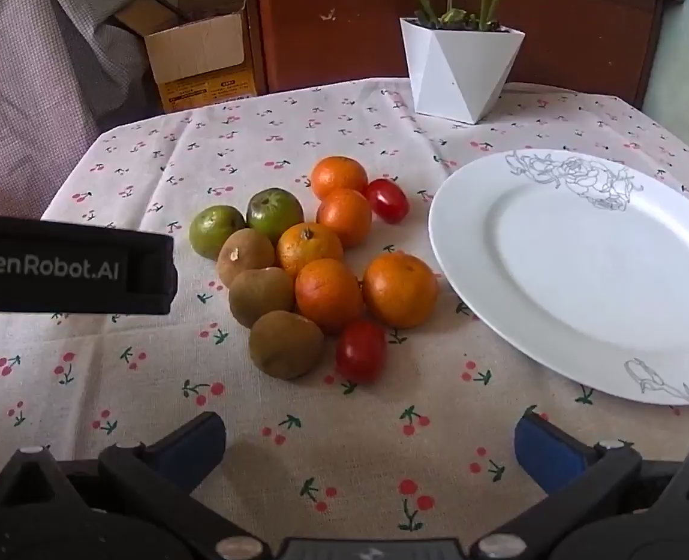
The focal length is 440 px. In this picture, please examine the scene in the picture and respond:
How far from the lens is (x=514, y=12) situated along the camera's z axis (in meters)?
0.37

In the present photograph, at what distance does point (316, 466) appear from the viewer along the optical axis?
0.478ft

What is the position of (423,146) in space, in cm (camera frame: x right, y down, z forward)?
(5.6, -9.7, 31.1)

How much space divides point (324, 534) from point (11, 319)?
20.7cm

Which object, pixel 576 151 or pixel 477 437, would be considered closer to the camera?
pixel 477 437

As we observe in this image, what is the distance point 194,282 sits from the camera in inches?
8.61

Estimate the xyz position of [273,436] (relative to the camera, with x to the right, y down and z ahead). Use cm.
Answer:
(-2.7, 5.7, 15.6)

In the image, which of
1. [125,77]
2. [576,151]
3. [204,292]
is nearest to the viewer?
[204,292]

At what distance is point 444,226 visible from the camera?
0.724 ft

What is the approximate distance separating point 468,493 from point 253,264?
130mm

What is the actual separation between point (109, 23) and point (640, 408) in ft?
2.08

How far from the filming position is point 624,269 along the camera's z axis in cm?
20.6

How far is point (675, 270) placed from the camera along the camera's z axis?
203 mm

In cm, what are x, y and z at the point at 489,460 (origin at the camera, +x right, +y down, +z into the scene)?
(5.1, 6.4, 14.4)

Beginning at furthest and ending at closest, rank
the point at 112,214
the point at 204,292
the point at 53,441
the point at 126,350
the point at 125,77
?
the point at 125,77 > the point at 112,214 > the point at 204,292 > the point at 126,350 > the point at 53,441

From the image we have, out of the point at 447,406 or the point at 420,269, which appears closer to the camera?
the point at 447,406

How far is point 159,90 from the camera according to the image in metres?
0.52

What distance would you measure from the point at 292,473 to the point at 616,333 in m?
0.15

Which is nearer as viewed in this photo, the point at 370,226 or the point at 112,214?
the point at 370,226

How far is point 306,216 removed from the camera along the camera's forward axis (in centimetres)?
25.6

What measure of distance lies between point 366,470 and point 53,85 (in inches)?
20.08

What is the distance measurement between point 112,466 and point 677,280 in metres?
0.26

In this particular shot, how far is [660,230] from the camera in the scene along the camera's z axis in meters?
0.23
